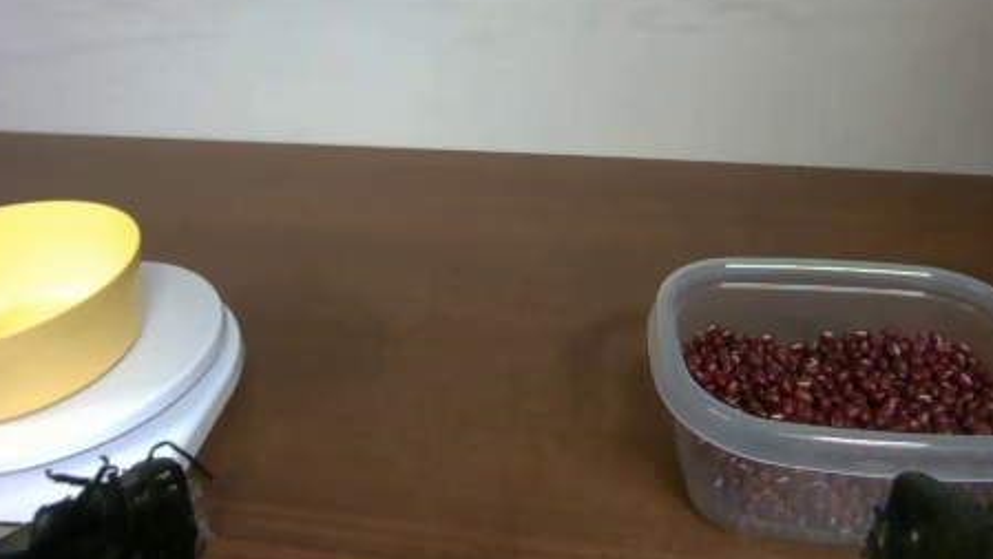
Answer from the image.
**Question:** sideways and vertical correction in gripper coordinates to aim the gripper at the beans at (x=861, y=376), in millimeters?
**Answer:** 138 millimeters right, 113 millimeters down

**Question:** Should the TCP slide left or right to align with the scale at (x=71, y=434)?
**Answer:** left

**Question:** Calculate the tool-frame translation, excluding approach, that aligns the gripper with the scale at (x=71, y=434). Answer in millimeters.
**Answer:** 187 millimeters left, 116 millimeters down

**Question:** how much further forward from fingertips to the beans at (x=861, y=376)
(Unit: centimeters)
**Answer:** 18.9 centimeters

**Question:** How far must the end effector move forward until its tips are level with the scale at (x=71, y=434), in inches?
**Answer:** 6.0 inches

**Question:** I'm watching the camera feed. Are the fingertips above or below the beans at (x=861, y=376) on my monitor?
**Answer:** below

